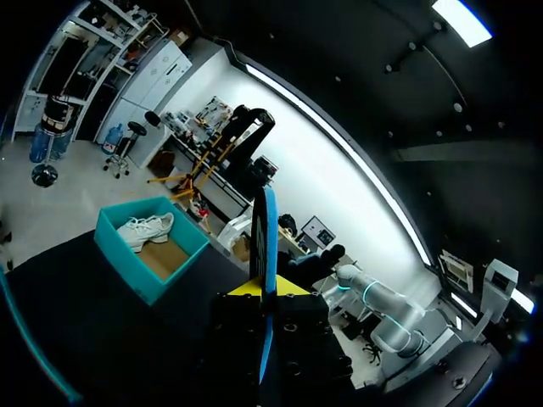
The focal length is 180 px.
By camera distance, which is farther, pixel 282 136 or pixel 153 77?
pixel 282 136

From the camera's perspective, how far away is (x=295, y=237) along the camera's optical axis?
3030mm

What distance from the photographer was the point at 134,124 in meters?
1.562

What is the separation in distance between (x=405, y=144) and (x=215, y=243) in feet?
9.264

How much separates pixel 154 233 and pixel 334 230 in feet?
10.328

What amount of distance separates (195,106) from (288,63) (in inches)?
76.48

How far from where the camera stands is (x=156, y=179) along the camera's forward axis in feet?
8.051

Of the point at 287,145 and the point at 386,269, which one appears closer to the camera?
the point at 287,145

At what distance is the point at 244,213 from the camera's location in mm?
3178

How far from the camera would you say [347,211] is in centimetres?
317.8

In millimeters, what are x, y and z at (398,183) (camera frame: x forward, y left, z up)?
(2695, -2385, 452)

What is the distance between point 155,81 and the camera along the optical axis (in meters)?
1.777

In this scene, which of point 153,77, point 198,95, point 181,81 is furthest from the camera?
point 198,95

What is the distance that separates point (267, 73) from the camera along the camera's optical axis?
242.1 cm

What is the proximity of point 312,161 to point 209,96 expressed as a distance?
2.386 metres

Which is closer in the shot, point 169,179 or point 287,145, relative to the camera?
point 169,179

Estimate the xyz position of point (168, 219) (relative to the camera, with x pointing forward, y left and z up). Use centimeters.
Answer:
(66.1, 42.3, -4.7)

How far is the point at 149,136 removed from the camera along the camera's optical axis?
223.5 centimetres

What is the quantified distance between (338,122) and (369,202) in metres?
1.653

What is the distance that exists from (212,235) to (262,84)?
2.912 m

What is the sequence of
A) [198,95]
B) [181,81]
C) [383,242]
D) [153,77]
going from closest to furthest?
[153,77] → [181,81] → [198,95] → [383,242]

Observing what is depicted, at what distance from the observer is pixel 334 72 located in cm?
217.1

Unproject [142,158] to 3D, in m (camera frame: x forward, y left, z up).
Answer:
(2.292, 2.057, 0.806)
